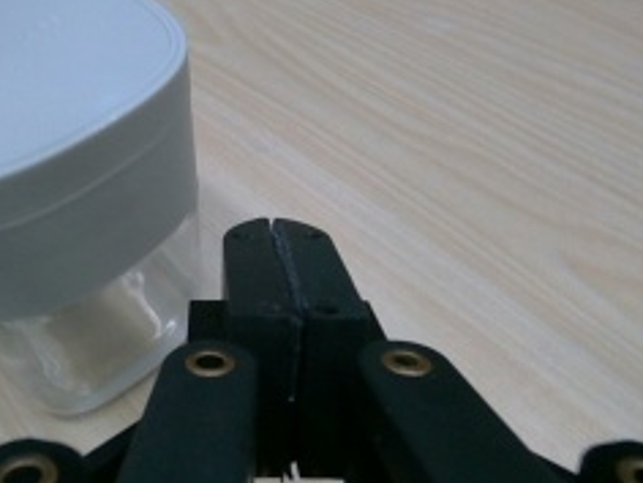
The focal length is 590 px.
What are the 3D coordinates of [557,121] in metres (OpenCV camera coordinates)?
(0.111, -0.058, 0.307)

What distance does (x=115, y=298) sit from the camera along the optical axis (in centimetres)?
21.3

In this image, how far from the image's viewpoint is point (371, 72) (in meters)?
0.31

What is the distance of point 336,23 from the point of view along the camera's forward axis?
338mm

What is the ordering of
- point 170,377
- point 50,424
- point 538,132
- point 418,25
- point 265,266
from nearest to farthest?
point 170,377 < point 265,266 < point 50,424 < point 538,132 < point 418,25

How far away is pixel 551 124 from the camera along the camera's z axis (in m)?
0.30

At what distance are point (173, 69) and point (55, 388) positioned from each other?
0.12 meters

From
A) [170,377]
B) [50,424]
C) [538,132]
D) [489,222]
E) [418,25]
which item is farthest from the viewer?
[418,25]

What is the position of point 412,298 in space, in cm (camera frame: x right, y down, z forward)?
(3.3, 2.2, 23.3)

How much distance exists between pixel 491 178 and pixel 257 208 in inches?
4.15

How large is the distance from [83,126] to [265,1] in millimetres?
263

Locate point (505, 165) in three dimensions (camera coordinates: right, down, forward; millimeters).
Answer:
(81, -34, 283)

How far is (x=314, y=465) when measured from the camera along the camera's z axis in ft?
0.25

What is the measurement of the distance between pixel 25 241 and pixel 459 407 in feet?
0.30

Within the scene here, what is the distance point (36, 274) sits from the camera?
122 mm

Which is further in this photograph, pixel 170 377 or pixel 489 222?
pixel 489 222

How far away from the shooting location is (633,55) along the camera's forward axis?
347 mm

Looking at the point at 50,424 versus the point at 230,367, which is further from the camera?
the point at 50,424

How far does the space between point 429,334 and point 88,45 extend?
155mm

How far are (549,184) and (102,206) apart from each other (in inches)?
8.43

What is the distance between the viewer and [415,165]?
0.905 ft

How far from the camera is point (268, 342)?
79mm

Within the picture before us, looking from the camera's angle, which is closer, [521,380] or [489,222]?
[521,380]
